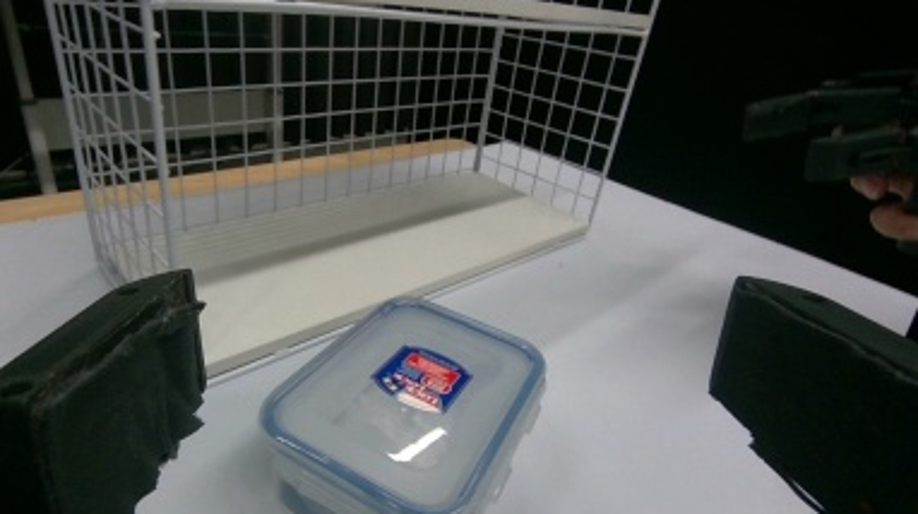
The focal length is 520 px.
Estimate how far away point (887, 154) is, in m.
0.282
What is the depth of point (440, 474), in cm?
19.1
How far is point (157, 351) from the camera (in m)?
0.076
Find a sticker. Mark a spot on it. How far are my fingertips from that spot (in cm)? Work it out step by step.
Where the fingertips would meet: pixel (453, 308), depth ≈ 11.4 cm
Sticker: pixel (421, 373), depth ≈ 23.5 cm
Ahead = object depth - fingertip depth = 23.5 - 11.4 = 12.1 cm
Right of the fingertips ≈ -0.4 cm
Down from the fingertips ≈ 3.7 cm
Total distance = √(ahead² + right² + down²) = √(12.1² + (-0.4)² + 3.7²) = 12.7 cm
